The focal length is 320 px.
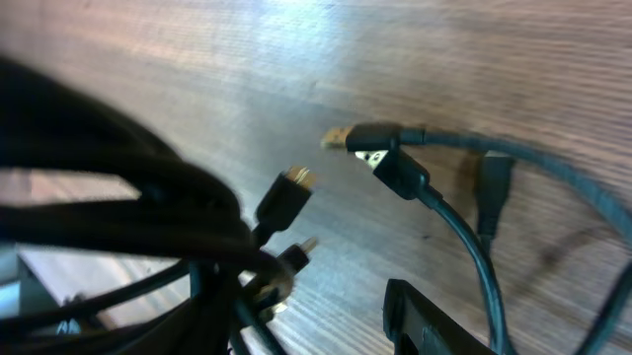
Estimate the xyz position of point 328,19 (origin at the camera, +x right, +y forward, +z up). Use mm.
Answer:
(10, 199, 99)

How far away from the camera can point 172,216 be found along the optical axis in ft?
0.200

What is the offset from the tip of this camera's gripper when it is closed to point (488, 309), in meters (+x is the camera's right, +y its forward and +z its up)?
(0.085, 0.058, -0.029)

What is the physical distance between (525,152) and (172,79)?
11.04 inches

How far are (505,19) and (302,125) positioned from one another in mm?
125

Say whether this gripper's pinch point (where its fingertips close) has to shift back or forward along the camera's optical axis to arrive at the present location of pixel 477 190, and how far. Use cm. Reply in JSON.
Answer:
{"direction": "forward", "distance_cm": 6.6}

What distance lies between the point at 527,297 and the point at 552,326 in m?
0.016

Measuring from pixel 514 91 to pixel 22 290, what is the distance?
8.916 feet

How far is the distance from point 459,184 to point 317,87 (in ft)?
0.345

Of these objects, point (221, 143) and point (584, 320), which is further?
point (221, 143)

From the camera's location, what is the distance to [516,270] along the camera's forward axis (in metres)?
0.156

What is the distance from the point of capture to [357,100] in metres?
0.194

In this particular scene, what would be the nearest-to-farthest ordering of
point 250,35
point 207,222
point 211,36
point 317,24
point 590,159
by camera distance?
point 207,222, point 590,159, point 317,24, point 250,35, point 211,36

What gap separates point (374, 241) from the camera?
0.197m

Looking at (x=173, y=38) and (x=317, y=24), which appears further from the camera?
(x=173, y=38)

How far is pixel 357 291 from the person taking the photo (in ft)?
0.679

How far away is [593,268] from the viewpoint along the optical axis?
0.140 m

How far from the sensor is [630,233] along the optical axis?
13.3 cm

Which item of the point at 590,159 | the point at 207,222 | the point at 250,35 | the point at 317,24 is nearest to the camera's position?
the point at 207,222

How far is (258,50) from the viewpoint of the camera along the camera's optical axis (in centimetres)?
23.2

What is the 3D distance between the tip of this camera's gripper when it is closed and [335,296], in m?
0.132

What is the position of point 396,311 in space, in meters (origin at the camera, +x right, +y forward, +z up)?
(0.023, 0.089, -0.037)

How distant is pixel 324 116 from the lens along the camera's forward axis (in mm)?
207

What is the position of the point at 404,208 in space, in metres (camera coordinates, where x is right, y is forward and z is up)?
(0.053, 0.184, -0.018)

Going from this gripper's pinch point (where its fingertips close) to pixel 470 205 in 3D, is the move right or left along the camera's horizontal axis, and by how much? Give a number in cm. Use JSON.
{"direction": "right", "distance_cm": 8.2}

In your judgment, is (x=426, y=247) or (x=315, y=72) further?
(x=315, y=72)

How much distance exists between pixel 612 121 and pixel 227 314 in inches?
6.57
